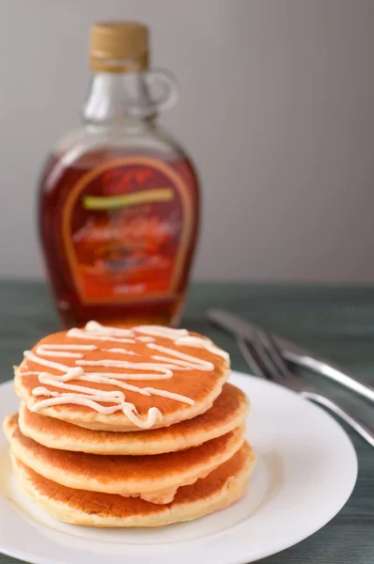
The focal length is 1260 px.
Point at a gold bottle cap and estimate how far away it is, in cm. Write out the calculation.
Position in the image: (118, 47)
Endpoints: (89, 47), (148, 46)
Size in pixels = √((148 - 89)² + (47 - 46)²) = 59 px
Real size ≈ 3.4 cm
Depth = focal length × real size / size in pixels = 1260 × 3.4 / 59 = 72.6 cm
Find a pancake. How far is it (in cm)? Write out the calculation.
Position in the image: (139, 509)
Endpoints: (28, 495), (244, 490)
Size in pixels = √((244 - 28)² + (495 - 490)²) = 216 px
Real size ≈ 9.2 cm
Depth = focal length × real size / size in pixels = 1260 × 9.2 / 216 = 53.7 cm
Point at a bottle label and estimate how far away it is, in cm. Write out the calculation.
Position in the image: (128, 230)
Endpoints: (111, 300), (145, 157)
Size in pixels = √((145 - 111)² + (300 - 157)²) = 147 px
Real size ≈ 8.9 cm
Depth = focal length × real size / size in pixels = 1260 × 8.9 / 147 = 76.3 cm
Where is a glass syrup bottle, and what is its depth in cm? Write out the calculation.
Position in the image: (120, 195)
Endpoints: (117, 324), (123, 23)
Size in pixels = √((123 - 117)² + (324 - 23)²) = 301 px
Real size ≈ 18.2 cm
Depth = focal length × real size / size in pixels = 1260 × 18.2 / 301 = 76.2 cm
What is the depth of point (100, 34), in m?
0.72
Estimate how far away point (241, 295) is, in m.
0.88
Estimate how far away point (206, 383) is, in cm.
55.5
